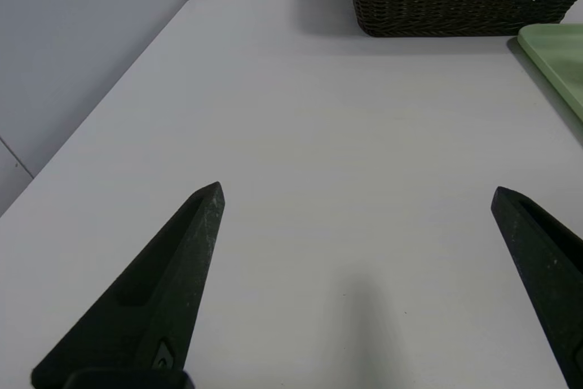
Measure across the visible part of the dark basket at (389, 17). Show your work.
Actual size ≈ 23.7 cm
Edge pixels: (357, 18), (562, 18)
Size in pixels = 562 - 357 = 205 px
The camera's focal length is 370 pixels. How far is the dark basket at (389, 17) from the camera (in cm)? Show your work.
Depth = focal length × actual size / size in pixels = 370 × 23.7 / 205 = 42.8 cm
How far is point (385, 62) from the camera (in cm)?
38.7
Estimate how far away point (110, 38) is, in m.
0.380
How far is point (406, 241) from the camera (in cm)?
22.0
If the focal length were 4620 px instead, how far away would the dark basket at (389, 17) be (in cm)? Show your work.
Depth = focal length × actual size / size in pixels = 4620 × 23.7 / 205 = 534.1 cm
